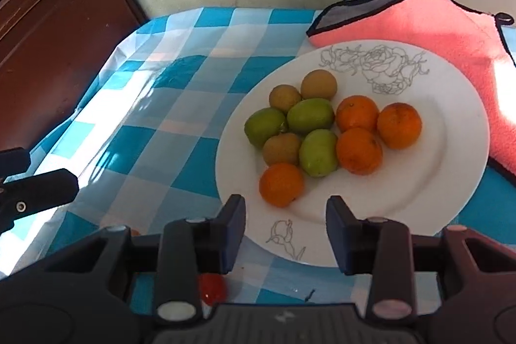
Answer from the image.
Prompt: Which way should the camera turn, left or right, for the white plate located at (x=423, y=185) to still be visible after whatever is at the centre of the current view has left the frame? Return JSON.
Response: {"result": "right"}

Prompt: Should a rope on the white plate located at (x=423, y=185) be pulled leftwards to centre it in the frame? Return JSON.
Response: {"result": "yes"}

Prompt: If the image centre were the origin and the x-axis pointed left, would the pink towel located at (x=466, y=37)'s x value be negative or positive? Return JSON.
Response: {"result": "negative"}

